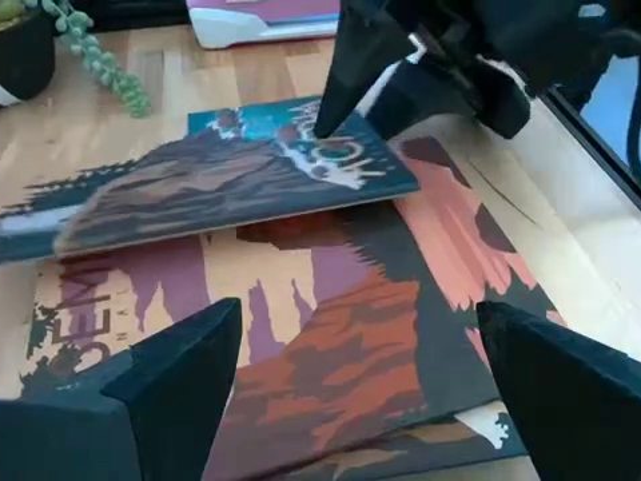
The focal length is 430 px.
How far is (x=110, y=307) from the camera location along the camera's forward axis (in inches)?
8.95

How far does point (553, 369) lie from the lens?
78mm

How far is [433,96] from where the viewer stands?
25.5 cm

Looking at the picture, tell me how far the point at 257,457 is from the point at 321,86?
0.286 meters

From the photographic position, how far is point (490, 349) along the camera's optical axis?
103mm

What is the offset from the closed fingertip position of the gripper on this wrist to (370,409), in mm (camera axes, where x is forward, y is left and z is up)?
(82, -11, -55)

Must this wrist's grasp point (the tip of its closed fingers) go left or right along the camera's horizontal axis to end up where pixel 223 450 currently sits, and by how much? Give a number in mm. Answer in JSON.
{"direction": "left", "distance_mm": 52}

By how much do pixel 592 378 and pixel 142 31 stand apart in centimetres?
47.2

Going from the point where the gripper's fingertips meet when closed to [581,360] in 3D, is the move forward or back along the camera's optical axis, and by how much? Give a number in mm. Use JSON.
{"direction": "back", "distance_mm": 38}

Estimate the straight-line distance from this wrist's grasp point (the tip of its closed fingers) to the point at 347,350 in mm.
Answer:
106

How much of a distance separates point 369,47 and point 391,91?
0.142 feet

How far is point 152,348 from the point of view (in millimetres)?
75

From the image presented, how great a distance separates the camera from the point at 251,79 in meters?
0.366

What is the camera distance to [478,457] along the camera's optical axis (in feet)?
0.587

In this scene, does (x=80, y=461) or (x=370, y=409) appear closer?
(x=80, y=461)

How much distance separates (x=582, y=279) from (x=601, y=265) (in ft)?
0.059

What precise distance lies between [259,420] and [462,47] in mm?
218

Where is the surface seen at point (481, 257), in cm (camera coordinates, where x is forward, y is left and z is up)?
(24.7, -9.2, -1.0)

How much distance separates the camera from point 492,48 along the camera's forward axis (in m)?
0.238

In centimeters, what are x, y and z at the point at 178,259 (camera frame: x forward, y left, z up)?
(24.5, 8.1, -1.1)

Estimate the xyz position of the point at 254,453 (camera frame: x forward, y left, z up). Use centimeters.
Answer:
(18.0, 2.8, -8.9)

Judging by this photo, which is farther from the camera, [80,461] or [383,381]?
[383,381]

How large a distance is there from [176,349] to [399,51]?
0.200 metres

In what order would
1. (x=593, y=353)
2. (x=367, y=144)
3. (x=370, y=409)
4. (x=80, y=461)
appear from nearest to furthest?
(x=80, y=461) < (x=593, y=353) < (x=370, y=409) < (x=367, y=144)

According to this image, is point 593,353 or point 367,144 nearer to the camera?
point 593,353

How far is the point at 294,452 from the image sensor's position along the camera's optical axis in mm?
180

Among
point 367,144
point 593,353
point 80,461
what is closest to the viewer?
point 80,461
